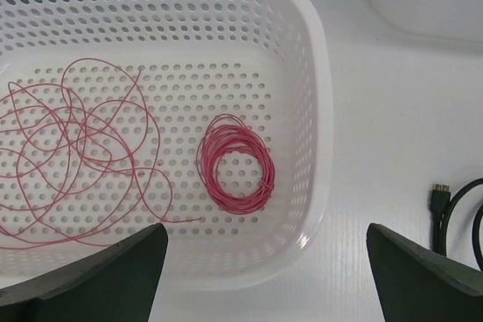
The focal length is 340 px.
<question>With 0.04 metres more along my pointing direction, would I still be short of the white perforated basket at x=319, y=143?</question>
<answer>yes</answer>
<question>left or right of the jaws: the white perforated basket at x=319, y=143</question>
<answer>right</answer>
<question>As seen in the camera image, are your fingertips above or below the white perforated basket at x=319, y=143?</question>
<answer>below</answer>
